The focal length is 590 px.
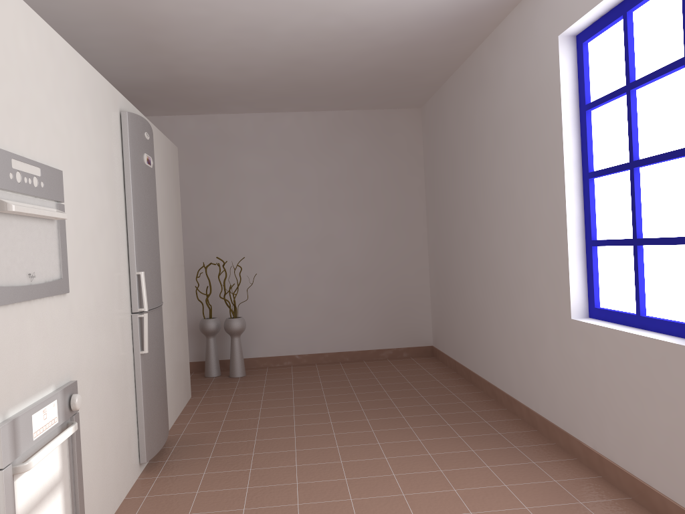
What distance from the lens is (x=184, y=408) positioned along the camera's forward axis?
14.5ft

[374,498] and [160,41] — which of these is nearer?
[374,498]

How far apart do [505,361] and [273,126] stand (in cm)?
325

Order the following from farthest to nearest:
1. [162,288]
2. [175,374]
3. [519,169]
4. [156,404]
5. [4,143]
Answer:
[175,374], [162,288], [519,169], [156,404], [4,143]

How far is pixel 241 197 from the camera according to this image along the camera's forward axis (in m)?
5.82

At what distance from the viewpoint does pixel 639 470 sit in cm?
249

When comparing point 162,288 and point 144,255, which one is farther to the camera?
point 162,288

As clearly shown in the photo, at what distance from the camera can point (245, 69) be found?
442 centimetres

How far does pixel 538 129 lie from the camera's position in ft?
10.8

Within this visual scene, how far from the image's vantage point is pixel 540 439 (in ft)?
10.9

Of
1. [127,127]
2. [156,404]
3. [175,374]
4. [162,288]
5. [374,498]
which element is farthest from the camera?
[175,374]

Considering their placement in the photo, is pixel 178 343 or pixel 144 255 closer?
pixel 144 255

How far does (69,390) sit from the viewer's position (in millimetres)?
2124

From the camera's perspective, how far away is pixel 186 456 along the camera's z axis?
3.34 m

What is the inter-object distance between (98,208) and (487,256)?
2661 millimetres

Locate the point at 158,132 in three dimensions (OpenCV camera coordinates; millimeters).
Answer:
(-1250, -849, 4038)

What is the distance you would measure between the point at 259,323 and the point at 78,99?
3640mm

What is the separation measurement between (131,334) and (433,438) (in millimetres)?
1784

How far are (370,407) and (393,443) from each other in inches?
31.4

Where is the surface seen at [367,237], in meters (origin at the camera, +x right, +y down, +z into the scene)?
(0.25, -0.20, 5.93)

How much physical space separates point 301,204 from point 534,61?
3028 millimetres

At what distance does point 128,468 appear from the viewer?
2.90m

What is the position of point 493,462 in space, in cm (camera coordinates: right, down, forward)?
(77, 104, 302)
